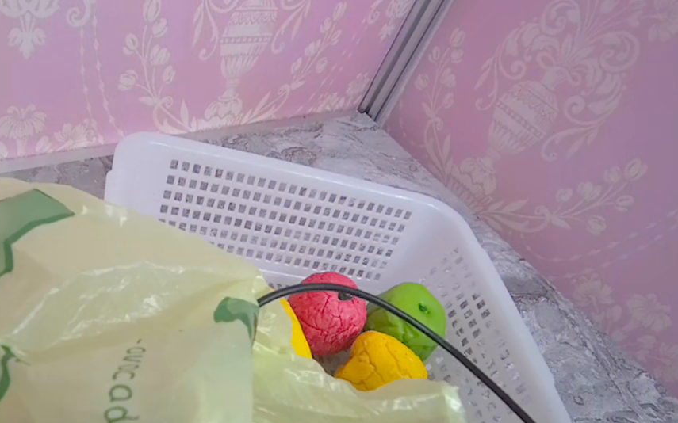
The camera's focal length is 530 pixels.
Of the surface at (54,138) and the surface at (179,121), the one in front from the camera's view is the surface at (54,138).
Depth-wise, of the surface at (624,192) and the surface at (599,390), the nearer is the surface at (599,390).
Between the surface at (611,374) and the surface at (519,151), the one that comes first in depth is the surface at (611,374).
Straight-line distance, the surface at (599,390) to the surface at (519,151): 0.335 meters.
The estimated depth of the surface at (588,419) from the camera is 0.621 meters.
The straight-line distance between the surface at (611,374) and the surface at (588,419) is 0.101 meters.
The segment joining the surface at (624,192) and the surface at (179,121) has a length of 0.573 meters.
